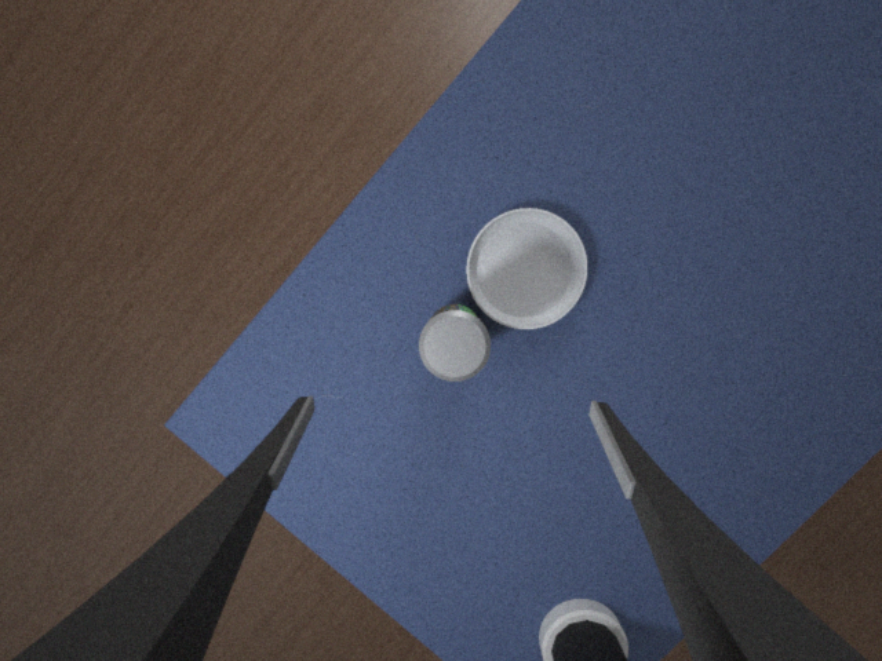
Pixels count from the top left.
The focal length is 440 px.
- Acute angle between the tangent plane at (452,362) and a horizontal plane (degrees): 0
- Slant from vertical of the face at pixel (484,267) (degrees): 89
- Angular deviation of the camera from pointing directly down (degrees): 6
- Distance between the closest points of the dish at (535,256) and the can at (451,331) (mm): 8
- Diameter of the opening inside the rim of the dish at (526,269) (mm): 112
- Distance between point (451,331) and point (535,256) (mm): 166
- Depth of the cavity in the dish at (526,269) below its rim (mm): 15
